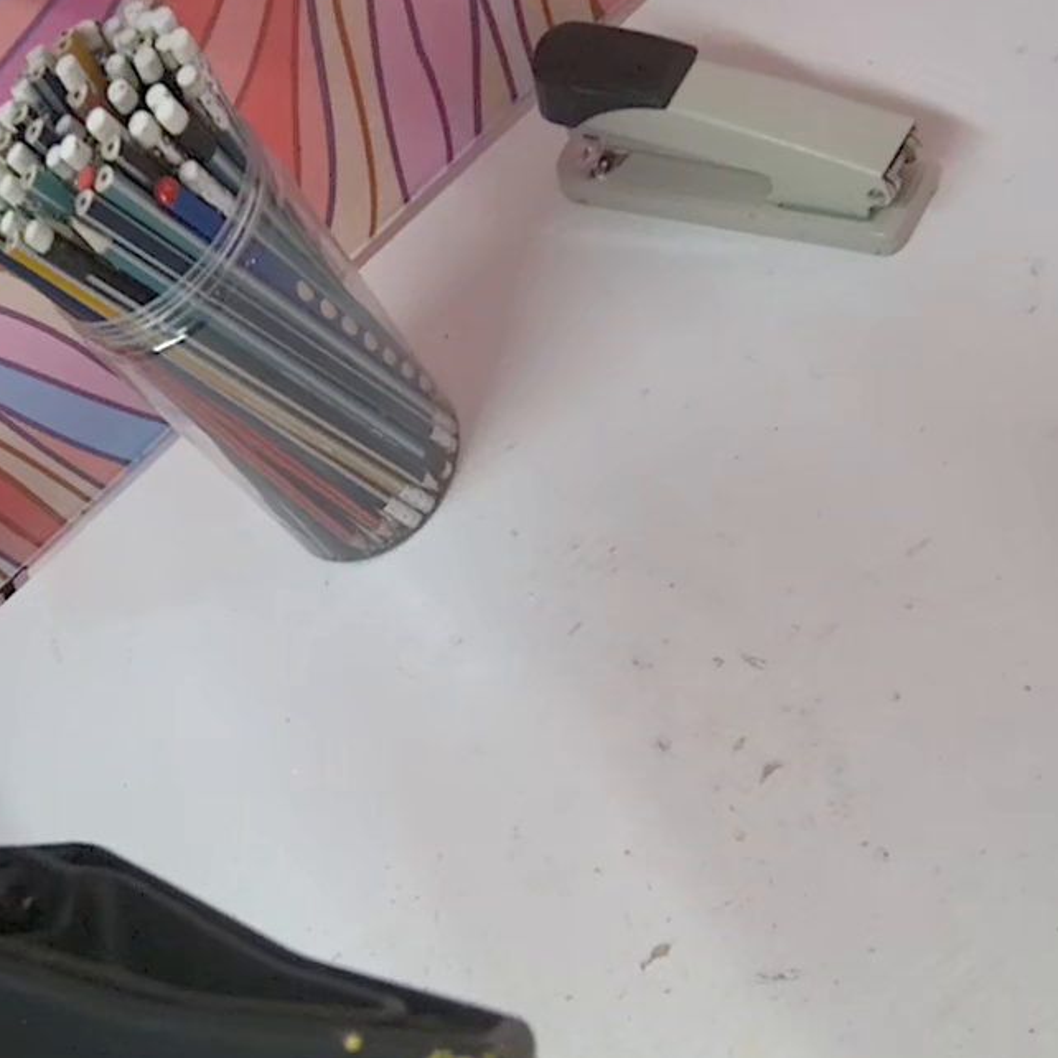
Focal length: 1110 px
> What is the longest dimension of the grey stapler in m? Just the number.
0.147
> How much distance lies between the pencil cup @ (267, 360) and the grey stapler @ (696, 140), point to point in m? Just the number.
0.178
